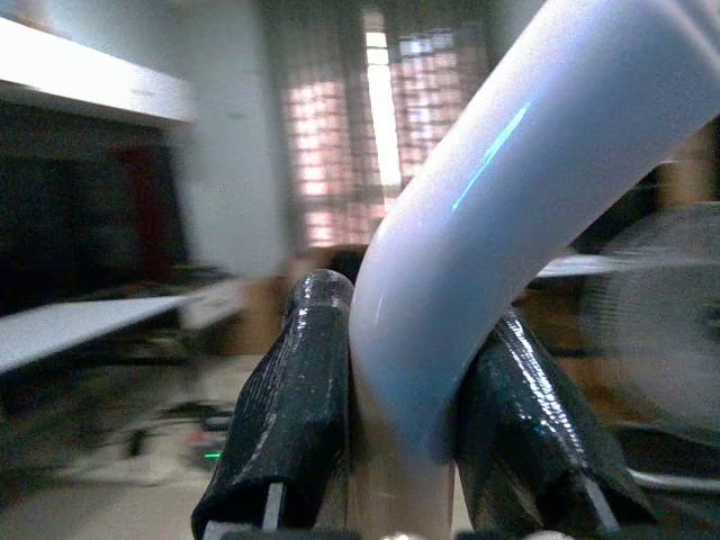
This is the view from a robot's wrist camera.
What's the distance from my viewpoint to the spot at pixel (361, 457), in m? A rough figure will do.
~0.08 m
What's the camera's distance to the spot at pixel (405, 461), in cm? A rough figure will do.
~7 cm
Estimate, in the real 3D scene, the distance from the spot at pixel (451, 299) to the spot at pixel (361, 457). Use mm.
~33 mm
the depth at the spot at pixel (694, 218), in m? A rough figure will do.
~0.82 m
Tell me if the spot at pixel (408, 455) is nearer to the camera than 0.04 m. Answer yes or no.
No
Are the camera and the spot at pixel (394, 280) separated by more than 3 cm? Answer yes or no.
Yes
